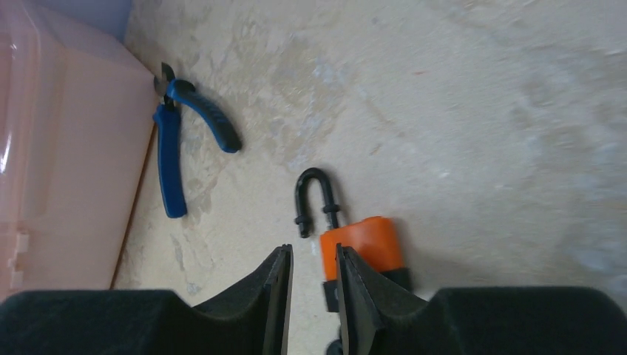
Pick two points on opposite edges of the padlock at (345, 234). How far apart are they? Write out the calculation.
Physical span ≈ 4.0 cm
Edge pixels: (320, 243), (390, 219)
Span in pixels = √((390 - 320)² + (243 - 219)²) = 74 px
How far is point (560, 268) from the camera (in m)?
0.121
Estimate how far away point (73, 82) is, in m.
0.273
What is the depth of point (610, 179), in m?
0.113
